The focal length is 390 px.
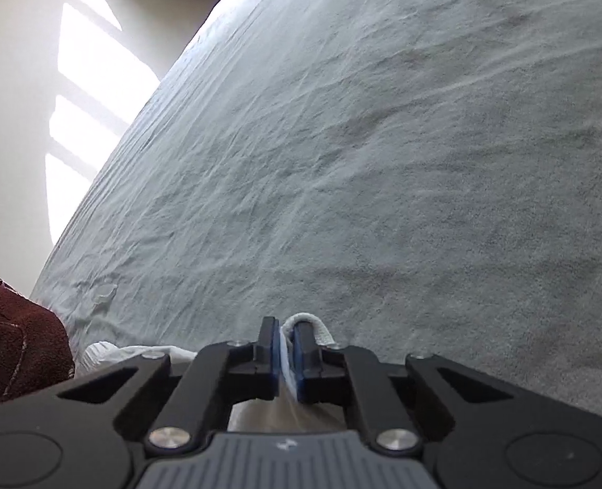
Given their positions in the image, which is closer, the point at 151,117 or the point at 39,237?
the point at 151,117

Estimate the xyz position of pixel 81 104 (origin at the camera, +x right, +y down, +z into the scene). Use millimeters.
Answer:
(-1092, -694, 1627)

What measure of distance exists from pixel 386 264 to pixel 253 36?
68.8cm

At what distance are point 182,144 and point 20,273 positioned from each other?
1.327 meters

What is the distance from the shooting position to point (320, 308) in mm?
209

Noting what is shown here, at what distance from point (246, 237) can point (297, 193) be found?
5.4 centimetres

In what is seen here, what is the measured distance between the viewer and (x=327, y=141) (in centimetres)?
29.3

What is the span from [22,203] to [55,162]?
0.841 ft

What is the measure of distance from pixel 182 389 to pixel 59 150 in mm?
1904

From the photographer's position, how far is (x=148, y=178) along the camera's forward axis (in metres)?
0.631

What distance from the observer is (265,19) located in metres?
0.729

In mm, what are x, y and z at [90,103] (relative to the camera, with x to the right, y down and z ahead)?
(-1059, -711, 1665)

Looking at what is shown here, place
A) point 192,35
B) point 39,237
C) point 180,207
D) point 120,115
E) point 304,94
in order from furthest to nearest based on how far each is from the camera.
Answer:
point 192,35, point 120,115, point 39,237, point 180,207, point 304,94

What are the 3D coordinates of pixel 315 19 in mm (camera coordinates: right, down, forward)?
(25, -325, 496)

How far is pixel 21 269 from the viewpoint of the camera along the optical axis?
1.376 metres

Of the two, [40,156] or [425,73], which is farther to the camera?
[40,156]

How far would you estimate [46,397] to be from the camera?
5.9 cm

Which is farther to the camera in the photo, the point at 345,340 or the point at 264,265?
the point at 264,265

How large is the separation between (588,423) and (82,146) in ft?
6.560

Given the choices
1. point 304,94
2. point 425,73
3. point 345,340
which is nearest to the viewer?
point 345,340

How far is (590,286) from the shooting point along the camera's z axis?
0.377 ft

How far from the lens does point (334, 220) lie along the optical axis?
0.786ft

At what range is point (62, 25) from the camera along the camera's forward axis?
1530 millimetres
